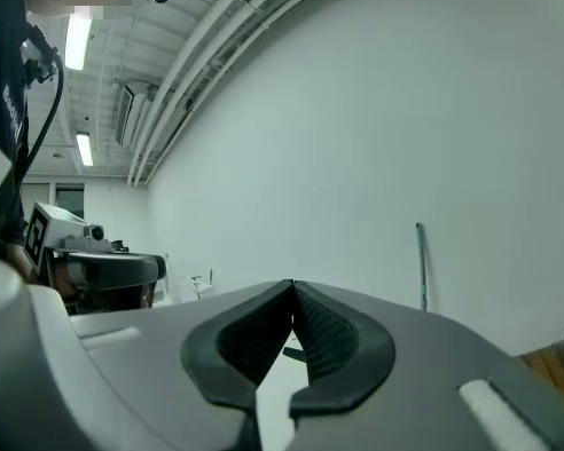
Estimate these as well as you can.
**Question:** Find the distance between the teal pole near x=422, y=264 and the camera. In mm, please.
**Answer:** 573 millimeters from the camera.

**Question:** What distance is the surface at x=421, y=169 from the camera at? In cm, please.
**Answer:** It's roughly 54.5 centimeters from the lens.

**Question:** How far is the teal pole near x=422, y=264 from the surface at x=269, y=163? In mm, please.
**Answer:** Around 966 millimeters.

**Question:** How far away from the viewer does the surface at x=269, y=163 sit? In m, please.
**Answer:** The camera is 1.036 meters from the surface at x=269, y=163.

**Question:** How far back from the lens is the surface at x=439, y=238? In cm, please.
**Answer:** It's roughly 54.3 centimeters from the lens.

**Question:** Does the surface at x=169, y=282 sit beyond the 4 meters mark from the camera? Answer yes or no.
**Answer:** no

